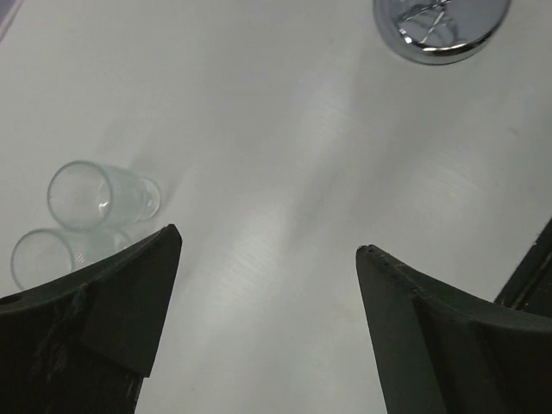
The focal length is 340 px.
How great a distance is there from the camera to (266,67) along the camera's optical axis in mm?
408

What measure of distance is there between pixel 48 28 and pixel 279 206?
1.256 feet

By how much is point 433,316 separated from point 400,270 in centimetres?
3.0

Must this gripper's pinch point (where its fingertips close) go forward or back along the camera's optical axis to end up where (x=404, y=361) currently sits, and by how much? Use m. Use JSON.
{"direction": "back", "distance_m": 0.054}

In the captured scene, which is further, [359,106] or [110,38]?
[110,38]

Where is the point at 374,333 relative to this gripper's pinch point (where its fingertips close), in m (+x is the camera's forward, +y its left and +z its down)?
(-0.024, -0.042, 0.027)

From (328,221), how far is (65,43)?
0.41 metres

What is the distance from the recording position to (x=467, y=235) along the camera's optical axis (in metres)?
0.39

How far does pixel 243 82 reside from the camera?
411mm

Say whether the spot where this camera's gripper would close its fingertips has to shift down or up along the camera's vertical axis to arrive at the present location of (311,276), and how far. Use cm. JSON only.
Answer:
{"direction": "down", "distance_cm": 5.9}

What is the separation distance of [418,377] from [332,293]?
1.055ft

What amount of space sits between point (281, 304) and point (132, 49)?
1.219 ft

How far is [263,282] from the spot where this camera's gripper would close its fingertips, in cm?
27.0

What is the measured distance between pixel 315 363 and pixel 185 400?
172 mm

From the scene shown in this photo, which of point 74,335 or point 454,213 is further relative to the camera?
point 454,213

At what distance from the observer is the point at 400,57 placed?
0.39 m

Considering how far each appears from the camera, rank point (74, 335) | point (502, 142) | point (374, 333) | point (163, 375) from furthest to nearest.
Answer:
point (163, 375) → point (502, 142) → point (374, 333) → point (74, 335)

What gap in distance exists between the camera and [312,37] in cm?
40.2

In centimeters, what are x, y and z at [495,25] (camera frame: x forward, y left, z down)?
(36.8, -23.9, -20.4)

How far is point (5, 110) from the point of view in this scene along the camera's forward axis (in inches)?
17.49

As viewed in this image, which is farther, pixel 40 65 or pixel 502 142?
pixel 40 65

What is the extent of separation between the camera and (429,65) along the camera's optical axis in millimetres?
389

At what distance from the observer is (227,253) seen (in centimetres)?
41.5

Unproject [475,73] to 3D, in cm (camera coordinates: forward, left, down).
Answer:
(38.4, -22.7, -15.8)

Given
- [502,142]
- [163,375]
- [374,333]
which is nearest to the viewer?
[374,333]

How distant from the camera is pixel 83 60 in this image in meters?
0.43

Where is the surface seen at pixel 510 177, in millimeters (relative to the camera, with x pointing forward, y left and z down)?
(381, -264, -39)
